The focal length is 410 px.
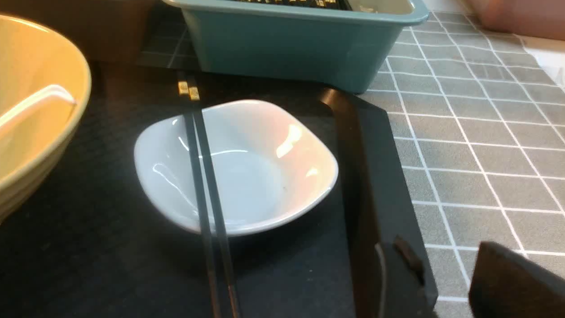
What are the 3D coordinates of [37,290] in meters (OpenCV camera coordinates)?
(-0.138, 0.075, 0.232)

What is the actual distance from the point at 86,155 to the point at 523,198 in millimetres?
346

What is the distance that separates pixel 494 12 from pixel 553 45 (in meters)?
0.09

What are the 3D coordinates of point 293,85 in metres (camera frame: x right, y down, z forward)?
(0.011, -0.072, 0.401)

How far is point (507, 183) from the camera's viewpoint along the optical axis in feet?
1.11

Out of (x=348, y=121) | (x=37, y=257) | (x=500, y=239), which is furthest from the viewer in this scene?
(x=348, y=121)

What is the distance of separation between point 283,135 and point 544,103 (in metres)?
0.31

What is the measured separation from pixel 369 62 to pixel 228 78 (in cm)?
13.6

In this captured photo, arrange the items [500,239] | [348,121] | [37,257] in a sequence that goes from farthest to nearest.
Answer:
[348,121]
[500,239]
[37,257]

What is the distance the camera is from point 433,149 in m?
0.36

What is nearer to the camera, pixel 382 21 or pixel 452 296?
pixel 452 296

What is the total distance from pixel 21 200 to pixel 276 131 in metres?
0.17

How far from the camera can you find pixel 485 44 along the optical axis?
1.784 ft

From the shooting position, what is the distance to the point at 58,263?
0.25 m

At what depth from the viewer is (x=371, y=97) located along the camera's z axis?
16.66 inches

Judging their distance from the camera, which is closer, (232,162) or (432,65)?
(232,162)

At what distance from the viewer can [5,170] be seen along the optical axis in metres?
0.27

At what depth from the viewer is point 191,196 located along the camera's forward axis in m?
0.27

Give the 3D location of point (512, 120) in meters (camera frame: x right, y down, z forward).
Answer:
(0.232, -0.039, 0.410)

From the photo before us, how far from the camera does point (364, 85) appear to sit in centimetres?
41.6

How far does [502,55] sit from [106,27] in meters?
0.47

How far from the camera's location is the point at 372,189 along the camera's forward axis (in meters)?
0.27

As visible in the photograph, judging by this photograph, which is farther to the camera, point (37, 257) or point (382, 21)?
point (382, 21)
